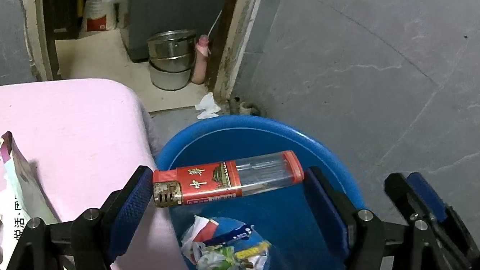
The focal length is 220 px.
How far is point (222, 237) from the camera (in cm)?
39.4
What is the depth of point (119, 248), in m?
0.064
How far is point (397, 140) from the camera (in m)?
0.432
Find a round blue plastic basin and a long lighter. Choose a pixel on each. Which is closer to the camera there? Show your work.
Round blue plastic basin: pixel (287, 227), depth ~ 36.6 cm
Long lighter: pixel (228, 181), depth ~ 11.1 cm
Compare the depths: 11.1 < 36.6
Closer: long lighter
